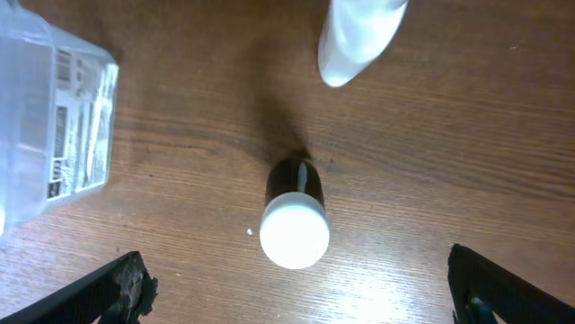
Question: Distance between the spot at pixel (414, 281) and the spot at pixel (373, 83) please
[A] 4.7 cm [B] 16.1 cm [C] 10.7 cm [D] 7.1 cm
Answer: B

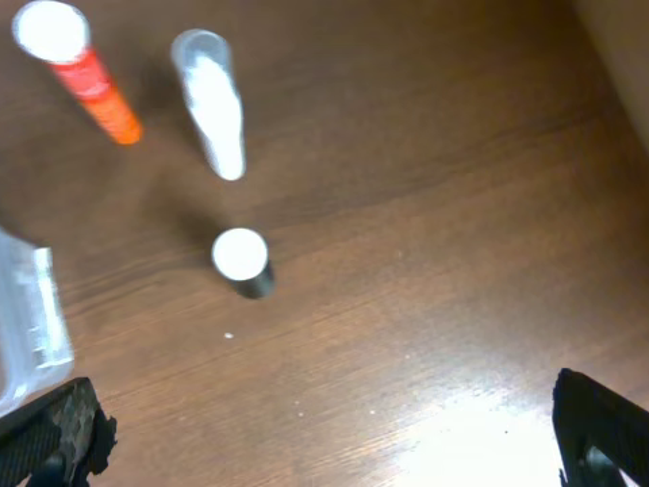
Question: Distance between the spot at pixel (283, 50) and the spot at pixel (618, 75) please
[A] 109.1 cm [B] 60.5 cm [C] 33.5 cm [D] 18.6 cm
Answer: C

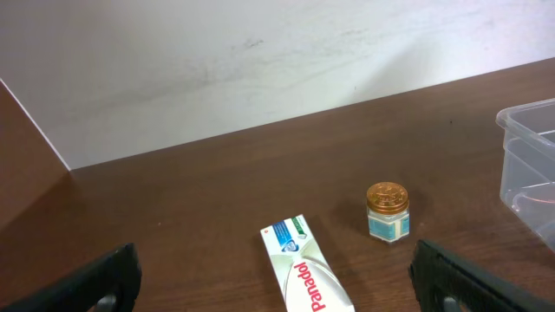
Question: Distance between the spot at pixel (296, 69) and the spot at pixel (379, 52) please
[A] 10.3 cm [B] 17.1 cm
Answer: B

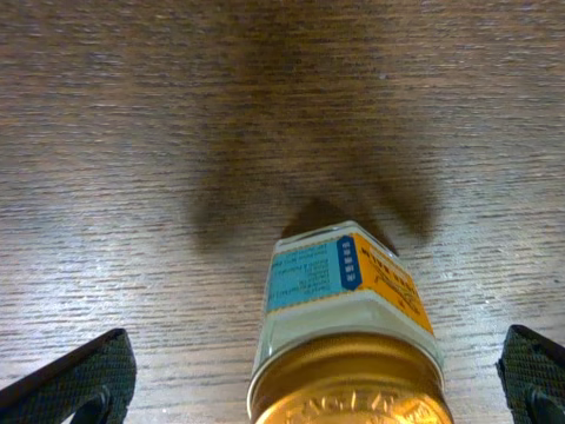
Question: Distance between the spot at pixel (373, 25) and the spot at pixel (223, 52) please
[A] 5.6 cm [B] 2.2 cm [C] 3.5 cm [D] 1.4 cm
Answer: C

